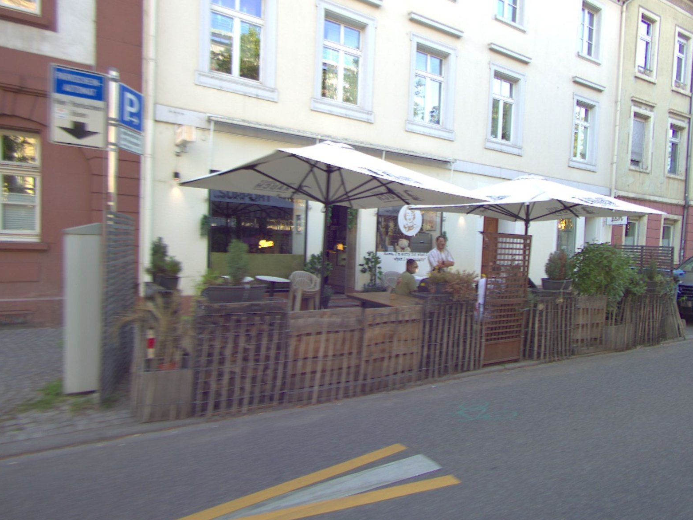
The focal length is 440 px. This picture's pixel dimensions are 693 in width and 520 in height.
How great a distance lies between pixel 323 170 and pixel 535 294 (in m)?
3.67

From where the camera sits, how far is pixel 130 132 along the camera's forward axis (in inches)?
194

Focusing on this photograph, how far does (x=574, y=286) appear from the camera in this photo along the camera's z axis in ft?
25.0

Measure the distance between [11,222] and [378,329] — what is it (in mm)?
6211

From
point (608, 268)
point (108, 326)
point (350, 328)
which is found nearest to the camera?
point (108, 326)

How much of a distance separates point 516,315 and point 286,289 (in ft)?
15.0

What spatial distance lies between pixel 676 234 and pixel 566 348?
14815mm

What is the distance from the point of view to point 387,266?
10.3m

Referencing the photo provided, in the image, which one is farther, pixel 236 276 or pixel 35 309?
pixel 35 309

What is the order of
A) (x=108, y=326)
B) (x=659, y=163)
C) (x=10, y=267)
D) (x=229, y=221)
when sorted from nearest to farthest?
(x=108, y=326) → (x=10, y=267) → (x=229, y=221) → (x=659, y=163)

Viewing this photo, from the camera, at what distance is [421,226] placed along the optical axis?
469 inches

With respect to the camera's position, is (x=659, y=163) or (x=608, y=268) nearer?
(x=608, y=268)

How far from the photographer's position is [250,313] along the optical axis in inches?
173

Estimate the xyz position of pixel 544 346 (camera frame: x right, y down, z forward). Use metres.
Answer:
(3.03, 1.27, 6.67)

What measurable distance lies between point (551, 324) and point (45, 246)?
8.11m

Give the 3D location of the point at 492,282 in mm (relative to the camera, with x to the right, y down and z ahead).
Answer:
(2147, 315, 6396)

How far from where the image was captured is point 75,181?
716 centimetres

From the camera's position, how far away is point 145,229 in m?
7.65

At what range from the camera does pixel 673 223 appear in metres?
17.7

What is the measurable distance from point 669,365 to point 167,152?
28.5 feet

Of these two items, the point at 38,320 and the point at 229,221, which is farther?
the point at 229,221

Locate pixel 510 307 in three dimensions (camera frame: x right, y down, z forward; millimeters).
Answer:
(2413, 672, 6403)

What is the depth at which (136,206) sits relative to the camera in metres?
7.61
